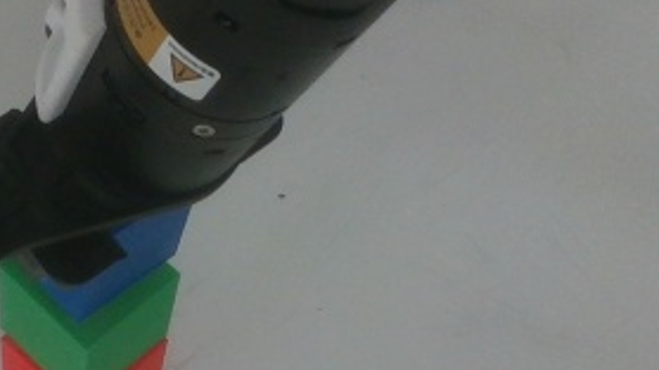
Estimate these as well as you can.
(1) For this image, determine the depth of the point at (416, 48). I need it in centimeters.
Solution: 66.3 centimeters, roughly.
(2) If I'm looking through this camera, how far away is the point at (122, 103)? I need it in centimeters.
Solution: Roughly 27.6 centimeters from the viewpoint.
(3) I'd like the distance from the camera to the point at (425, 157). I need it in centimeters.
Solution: That's 61.2 centimeters.
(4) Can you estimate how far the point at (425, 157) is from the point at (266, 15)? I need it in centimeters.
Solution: Approximately 38.7 centimeters.
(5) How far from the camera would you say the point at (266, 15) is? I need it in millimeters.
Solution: Approximately 231 millimeters.
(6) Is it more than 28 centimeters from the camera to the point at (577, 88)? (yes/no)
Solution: yes
